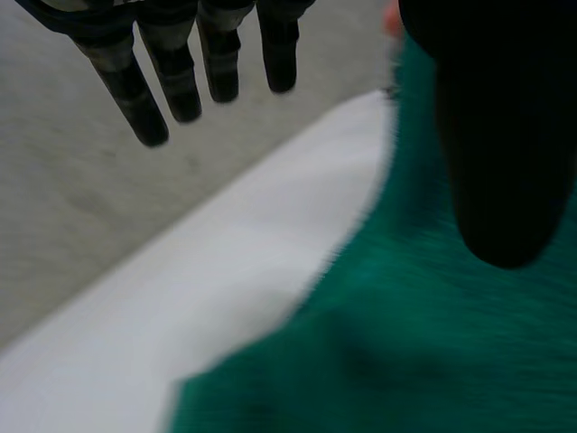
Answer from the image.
<question>Would you say the point at (x=10, y=143) or the point at (x=348, y=176) is farther from the camera?</question>
<answer>the point at (x=10, y=143)</answer>
<question>From this vantage point, how far off is the point at (x=217, y=232)? (in inches)</question>
<answer>17.7 inches</answer>
<question>what depth is the point at (x=302, y=154) at
(in inches)</question>
<answer>23.9 inches</answer>
<question>I'm trying to tell which is farther from the camera, the point at (x=43, y=209) or the point at (x=270, y=220).</question>
<answer>the point at (x=43, y=209)</answer>
<question>For this image, determine the depth of the point at (x=159, y=256). (in inches)</question>
<answer>19.3 inches</answer>
